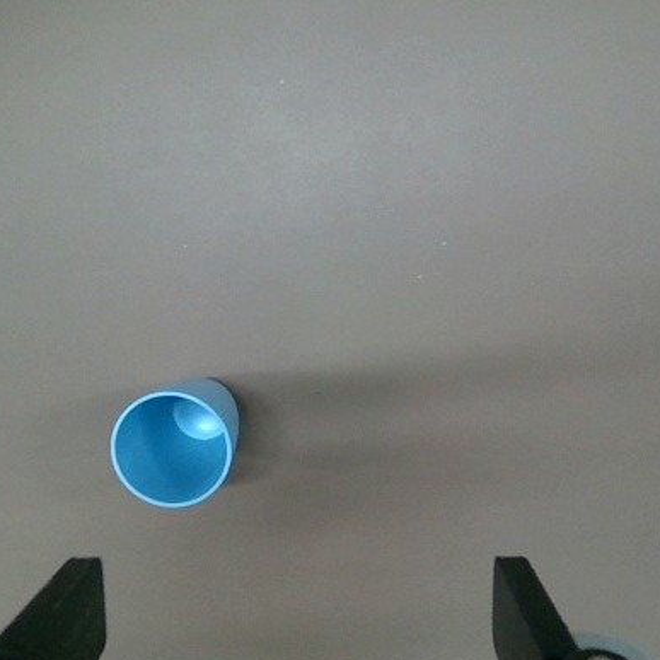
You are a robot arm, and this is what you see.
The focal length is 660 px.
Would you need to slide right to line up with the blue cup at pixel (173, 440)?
no

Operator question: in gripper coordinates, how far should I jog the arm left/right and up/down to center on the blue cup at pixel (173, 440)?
12.3 cm left, then 6.1 cm down

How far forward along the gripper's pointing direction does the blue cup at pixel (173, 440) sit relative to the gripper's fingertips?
34.6 cm

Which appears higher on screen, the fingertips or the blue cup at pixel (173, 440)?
the blue cup at pixel (173, 440)

